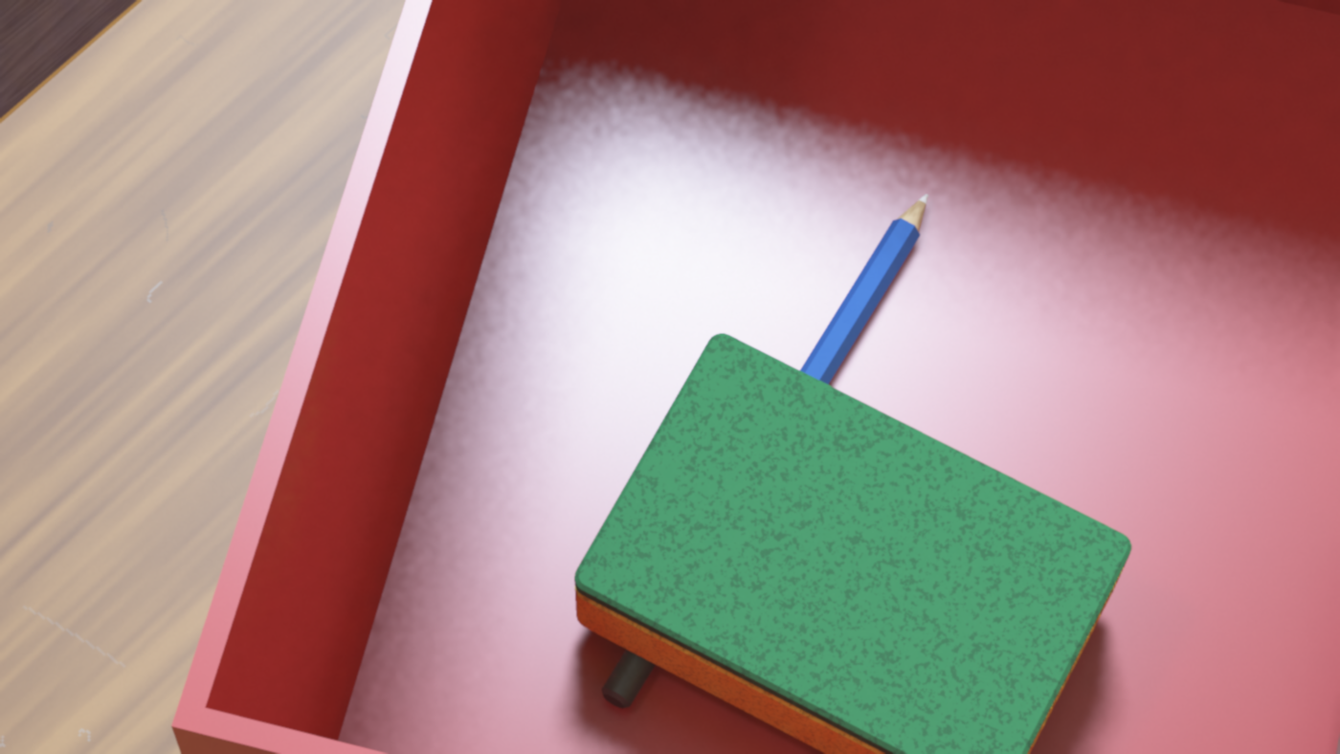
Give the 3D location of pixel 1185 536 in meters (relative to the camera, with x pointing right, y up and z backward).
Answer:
(0.120, -0.037, -0.796)

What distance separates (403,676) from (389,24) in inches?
6.71

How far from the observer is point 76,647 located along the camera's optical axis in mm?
780

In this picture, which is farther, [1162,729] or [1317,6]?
[1317,6]

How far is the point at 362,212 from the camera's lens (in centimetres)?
63.7

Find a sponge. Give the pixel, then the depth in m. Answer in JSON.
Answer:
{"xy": [843, 568], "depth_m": 0.748}

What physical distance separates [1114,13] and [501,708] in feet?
0.771

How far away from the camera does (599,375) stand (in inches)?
31.79

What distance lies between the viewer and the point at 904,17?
0.848 m

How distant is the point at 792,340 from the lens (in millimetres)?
812

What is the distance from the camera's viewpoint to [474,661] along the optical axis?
2.554ft

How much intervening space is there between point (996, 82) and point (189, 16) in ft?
0.655

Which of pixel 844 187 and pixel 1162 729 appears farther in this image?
pixel 844 187

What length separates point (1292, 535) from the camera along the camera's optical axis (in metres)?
0.797

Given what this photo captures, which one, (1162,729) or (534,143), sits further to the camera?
(534,143)

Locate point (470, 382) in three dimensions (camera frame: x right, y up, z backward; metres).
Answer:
(-0.047, -0.001, -0.806)

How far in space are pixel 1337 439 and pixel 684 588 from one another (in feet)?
0.553

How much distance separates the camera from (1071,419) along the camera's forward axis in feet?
2.646
